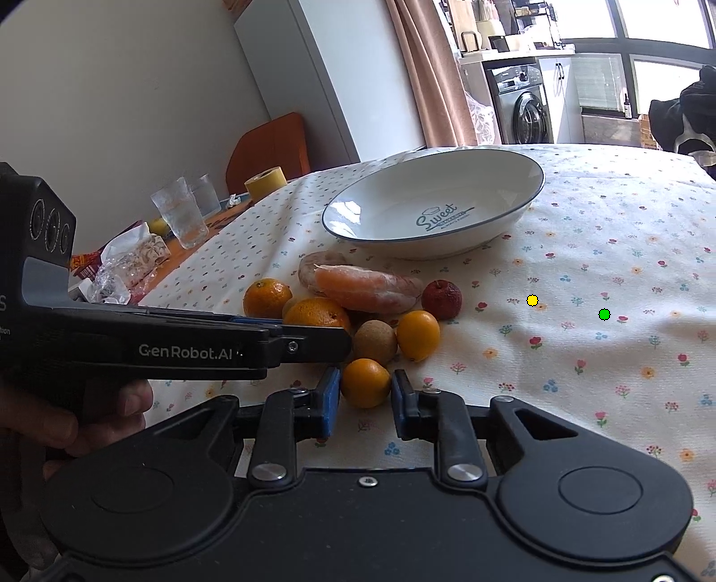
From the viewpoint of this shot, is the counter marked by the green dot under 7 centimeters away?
no
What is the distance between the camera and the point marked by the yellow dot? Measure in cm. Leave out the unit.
18.8
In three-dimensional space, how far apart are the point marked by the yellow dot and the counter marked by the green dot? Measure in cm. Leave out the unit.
4.8
